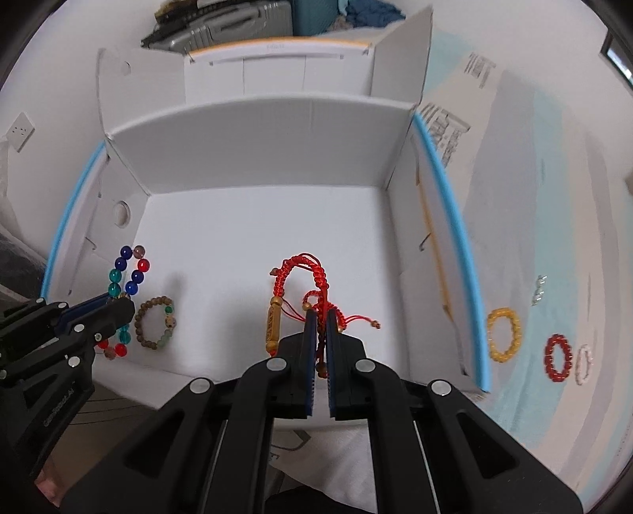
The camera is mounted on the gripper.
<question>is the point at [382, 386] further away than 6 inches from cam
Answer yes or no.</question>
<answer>No.</answer>
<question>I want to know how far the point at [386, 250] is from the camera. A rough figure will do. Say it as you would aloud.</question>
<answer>Ten inches.</answer>
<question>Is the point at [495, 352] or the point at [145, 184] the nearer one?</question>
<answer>The point at [495, 352].</answer>
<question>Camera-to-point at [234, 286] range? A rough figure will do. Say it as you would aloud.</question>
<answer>Nine inches.</answer>
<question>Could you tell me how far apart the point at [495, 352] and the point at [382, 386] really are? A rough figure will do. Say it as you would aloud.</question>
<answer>Nine inches.</answer>
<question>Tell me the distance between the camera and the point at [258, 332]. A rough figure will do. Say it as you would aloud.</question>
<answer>Nine inches.</answer>
